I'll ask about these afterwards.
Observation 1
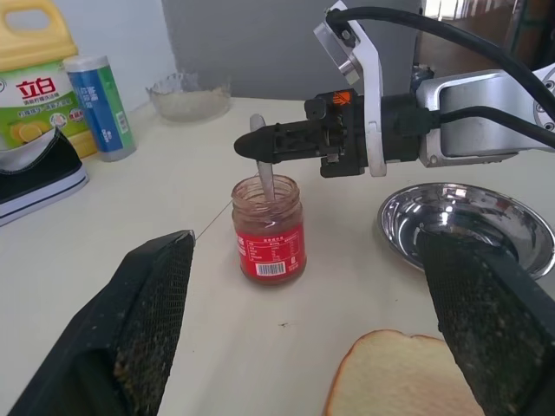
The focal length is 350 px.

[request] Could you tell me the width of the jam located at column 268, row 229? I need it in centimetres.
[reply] 5.1 centimetres.
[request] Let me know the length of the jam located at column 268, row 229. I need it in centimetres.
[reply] 7.7 centimetres.
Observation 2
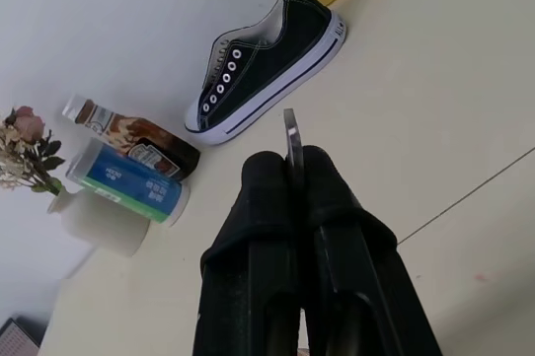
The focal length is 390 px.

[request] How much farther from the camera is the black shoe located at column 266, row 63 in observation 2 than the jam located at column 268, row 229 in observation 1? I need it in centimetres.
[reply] 18.7 centimetres.
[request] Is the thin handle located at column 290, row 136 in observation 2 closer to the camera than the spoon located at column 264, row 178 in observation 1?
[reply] Yes.
